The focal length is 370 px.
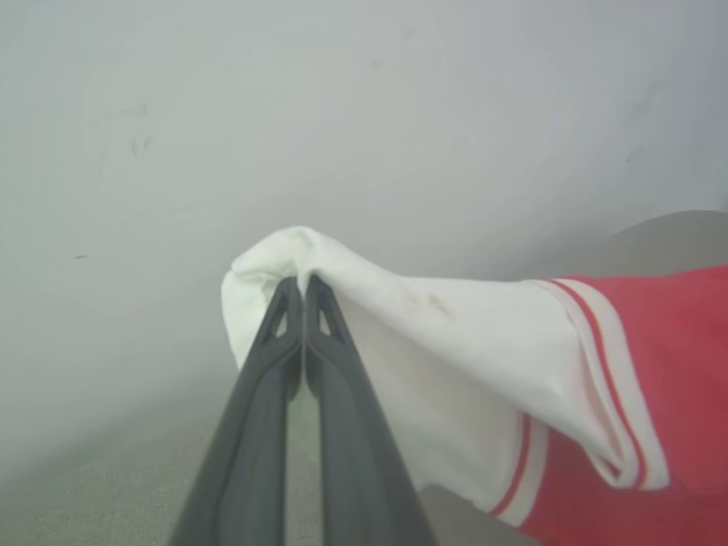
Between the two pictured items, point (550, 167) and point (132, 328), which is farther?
point (550, 167)

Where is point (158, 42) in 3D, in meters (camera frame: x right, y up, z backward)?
(-0.183, 0.207, -0.301)

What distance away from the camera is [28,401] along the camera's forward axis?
427 mm

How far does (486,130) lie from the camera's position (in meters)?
0.489

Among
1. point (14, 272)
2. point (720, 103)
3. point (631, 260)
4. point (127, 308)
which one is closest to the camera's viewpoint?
point (14, 272)

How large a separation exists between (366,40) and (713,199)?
2.759ft

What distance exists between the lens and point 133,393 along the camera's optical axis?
1.591ft

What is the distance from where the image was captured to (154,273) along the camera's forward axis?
1.339 ft

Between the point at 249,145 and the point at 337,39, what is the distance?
0.138 metres

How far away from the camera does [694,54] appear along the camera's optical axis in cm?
56.7

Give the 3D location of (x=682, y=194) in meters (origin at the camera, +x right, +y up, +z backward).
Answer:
(0.600, 0.149, -0.751)

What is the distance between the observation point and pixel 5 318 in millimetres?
363

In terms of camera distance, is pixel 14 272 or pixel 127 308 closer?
pixel 14 272

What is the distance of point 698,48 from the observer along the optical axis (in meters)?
0.564

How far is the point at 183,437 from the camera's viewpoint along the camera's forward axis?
336mm

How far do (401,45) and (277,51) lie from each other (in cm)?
13.3

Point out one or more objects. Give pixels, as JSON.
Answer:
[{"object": "white sleeve", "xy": [440, 334]}]

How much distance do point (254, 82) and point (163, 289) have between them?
0.259 meters
